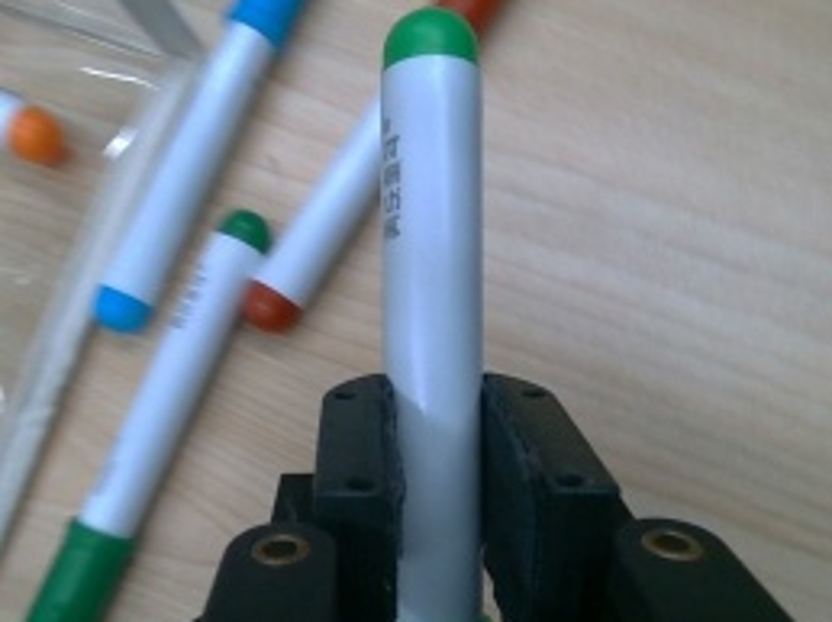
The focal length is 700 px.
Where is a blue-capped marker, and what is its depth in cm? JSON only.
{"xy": [214, 101], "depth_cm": 18.8}
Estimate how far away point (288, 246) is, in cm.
17.9
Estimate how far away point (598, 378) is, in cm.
18.2
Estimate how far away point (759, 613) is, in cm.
6.1
